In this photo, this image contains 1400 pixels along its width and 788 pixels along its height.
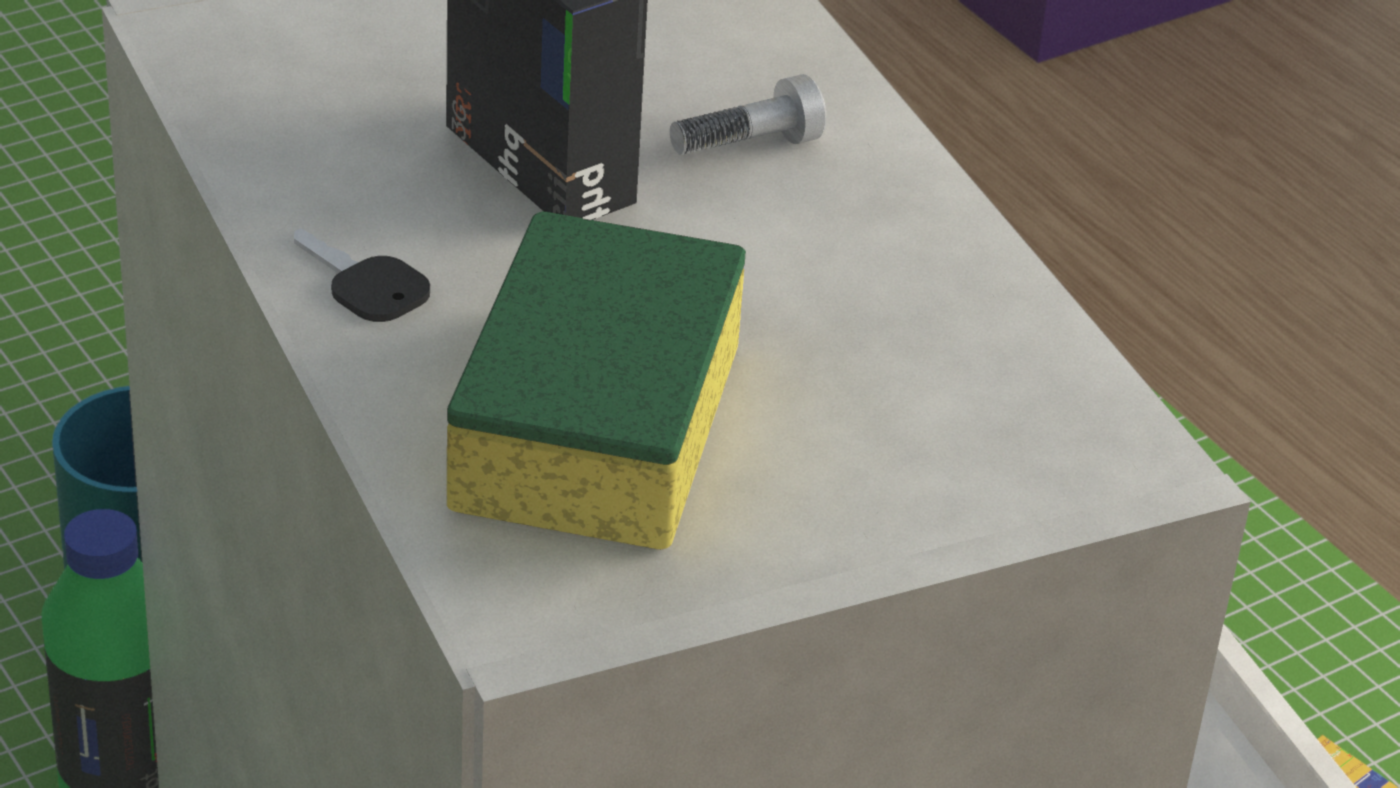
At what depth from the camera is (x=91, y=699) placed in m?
1.32

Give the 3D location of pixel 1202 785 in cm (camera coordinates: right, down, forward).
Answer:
(21.6, 16.8, 132.1)

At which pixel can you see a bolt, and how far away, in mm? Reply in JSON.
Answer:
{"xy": [757, 119], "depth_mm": 1040}

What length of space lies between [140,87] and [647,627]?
32.1cm

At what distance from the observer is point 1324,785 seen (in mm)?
1243

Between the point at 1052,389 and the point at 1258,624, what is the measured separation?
59.7cm

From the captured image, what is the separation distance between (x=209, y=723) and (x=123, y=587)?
0.12m

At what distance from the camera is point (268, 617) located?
1.06 meters

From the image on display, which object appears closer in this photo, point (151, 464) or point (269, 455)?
point (269, 455)

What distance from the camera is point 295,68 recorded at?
1.07 metres

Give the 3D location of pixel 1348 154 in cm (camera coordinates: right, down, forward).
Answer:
(66.7, -24.6, 316.6)

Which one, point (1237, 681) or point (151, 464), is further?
point (1237, 681)

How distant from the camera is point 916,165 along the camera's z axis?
105.1 cm

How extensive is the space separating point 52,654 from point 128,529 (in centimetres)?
6.7

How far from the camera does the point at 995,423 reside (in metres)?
0.94

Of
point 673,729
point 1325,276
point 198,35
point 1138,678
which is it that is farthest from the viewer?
point 1325,276

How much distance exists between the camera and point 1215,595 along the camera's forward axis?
3.087 ft

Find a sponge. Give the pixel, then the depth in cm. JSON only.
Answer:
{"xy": [595, 380], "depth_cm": 88.6}

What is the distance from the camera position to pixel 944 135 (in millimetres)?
3150
